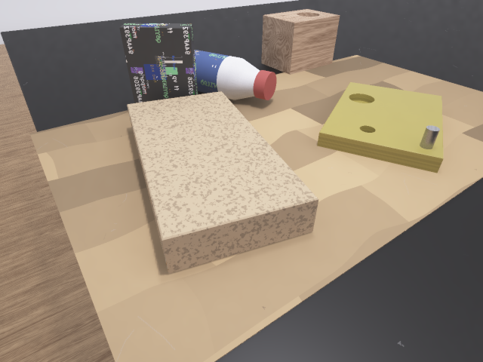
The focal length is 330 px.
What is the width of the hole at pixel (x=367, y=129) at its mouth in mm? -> 14 mm
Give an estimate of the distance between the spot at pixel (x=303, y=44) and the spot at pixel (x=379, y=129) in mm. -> 209 mm
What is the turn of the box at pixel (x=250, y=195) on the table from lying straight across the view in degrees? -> 69°
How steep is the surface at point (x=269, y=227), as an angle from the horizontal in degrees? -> 90°
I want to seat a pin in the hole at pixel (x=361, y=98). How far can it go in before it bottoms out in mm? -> 8 mm
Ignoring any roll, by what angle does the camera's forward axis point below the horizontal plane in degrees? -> 36°
